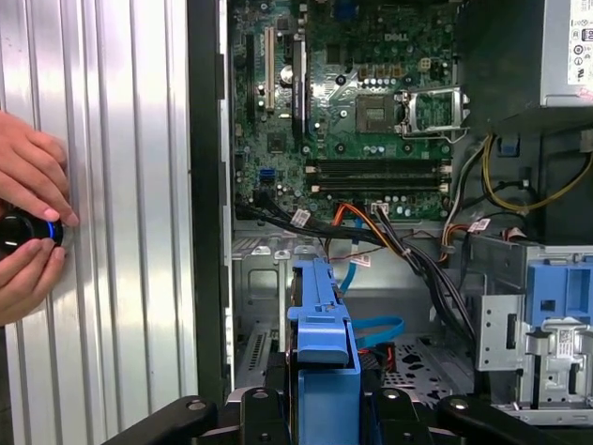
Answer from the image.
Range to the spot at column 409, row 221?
42.8 cm
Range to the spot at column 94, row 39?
42.9 cm
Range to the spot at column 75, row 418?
46.0 cm
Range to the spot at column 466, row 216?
42.8 cm
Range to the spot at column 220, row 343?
27.5 cm
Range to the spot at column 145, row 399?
45.8 cm
